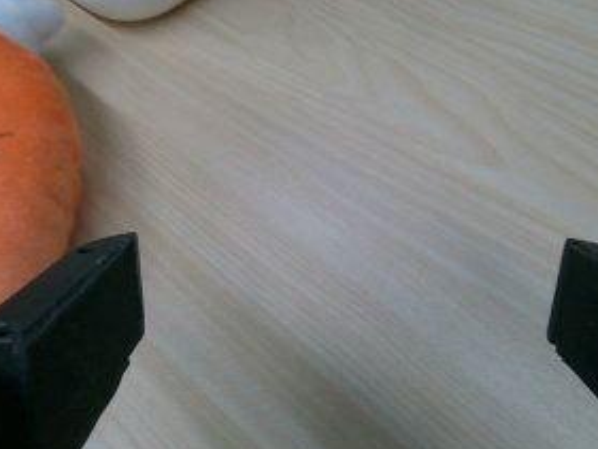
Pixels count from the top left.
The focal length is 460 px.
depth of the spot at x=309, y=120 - 18.9 cm
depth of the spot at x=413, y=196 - 17.0 cm
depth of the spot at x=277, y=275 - 15.9 cm
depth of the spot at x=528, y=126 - 18.2 cm
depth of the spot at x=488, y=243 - 16.0 cm
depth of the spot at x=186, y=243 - 16.7 cm
